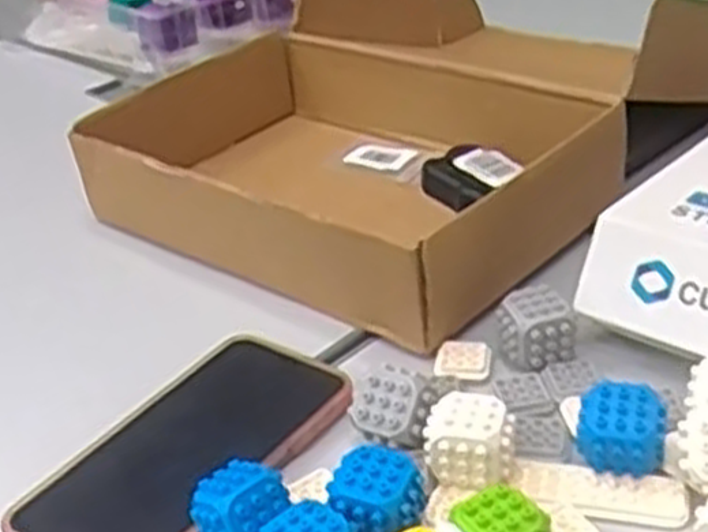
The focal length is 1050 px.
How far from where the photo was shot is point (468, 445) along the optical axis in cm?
45.0

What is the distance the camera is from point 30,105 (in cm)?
107.5

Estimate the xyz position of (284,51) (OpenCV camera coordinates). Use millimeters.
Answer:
(-54, -167, 812)

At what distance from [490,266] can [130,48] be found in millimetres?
508

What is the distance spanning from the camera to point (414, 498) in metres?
0.436

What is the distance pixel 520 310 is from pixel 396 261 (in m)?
0.067

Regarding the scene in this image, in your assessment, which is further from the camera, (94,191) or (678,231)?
(94,191)

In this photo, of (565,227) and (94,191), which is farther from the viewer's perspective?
(94,191)

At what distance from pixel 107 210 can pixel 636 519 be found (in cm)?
41.6

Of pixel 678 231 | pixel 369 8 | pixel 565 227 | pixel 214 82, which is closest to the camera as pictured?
pixel 678 231

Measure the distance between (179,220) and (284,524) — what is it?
0.289 m

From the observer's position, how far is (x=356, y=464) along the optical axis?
17.36 inches

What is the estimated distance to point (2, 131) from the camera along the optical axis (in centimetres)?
109.8

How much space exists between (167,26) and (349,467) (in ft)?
1.866

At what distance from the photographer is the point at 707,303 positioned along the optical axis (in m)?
0.501

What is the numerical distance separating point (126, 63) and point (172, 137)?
0.221m

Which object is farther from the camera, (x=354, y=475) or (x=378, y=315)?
(x=378, y=315)

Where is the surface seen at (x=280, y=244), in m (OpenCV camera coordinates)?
(-0.043, -0.012, 0.605)

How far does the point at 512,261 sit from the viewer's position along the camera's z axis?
581mm

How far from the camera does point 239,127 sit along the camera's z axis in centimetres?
80.7

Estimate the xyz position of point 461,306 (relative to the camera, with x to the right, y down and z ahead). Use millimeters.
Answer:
(57, 21, 558)

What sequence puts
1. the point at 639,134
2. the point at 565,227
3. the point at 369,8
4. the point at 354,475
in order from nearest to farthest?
the point at 354,475
the point at 565,227
the point at 639,134
the point at 369,8

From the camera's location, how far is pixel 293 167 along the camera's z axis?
0.820m
